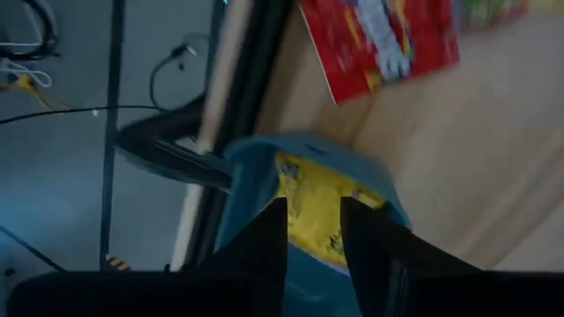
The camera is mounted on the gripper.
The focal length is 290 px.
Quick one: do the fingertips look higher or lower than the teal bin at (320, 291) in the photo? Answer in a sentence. The fingertips are higher in the photo.
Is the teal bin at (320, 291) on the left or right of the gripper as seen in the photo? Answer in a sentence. To reach the teal bin, the hand has to go right.
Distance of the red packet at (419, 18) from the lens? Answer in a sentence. From where the picture was taken, the red packet at (419, 18) is about 0.139 m away.
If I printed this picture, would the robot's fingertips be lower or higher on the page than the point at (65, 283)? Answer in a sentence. The robot's fingertips are higher in the picture.
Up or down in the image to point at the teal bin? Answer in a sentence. To face the teal bin head-on, the arm should shift in its camera frame down.
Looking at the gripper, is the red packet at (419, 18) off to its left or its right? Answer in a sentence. In the photo, the red packet at (419, 18) is found to the right of the gripper.
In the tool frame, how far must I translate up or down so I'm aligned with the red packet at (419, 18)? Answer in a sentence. For the arm to point straight at the red packet at (419, 18), its up/down shift in gripper coordinates is 0.074 m up.
